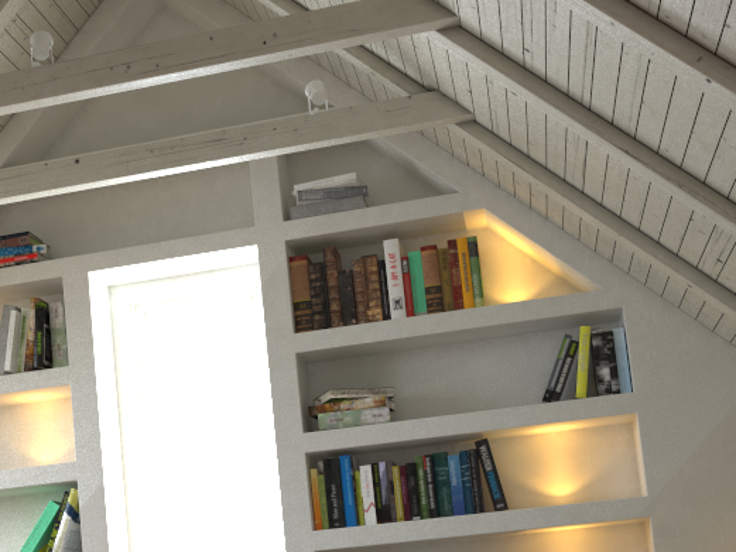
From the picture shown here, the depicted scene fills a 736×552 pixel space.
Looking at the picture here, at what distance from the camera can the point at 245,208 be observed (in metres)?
4.46

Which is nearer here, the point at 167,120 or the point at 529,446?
the point at 529,446

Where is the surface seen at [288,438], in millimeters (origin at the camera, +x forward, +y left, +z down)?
(4020, 255, 525)

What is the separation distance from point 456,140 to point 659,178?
3.65ft

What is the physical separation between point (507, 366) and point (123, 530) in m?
1.42

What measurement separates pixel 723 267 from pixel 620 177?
36 cm

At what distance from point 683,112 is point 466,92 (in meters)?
0.92

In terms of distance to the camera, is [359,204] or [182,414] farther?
[182,414]

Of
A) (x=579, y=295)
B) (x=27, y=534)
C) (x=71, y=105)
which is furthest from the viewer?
(x=71, y=105)

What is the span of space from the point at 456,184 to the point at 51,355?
4.91 feet

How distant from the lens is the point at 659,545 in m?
3.78

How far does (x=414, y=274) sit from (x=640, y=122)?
1390 millimetres

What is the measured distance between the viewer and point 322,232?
4.18 m

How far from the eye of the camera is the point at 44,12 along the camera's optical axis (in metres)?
4.26

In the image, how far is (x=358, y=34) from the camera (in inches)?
122

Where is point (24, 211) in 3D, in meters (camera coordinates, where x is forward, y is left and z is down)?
(4.58, 1.27, -0.24)

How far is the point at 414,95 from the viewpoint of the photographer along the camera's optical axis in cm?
368

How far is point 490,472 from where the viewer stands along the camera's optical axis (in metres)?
3.94

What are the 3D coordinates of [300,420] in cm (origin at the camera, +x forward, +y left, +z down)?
(403, 22, 47)

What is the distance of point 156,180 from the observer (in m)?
4.53

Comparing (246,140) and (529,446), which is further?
(529,446)

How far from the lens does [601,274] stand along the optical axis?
401 centimetres

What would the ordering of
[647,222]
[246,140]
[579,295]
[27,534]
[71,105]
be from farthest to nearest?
[71,105]
[27,534]
[579,295]
[246,140]
[647,222]
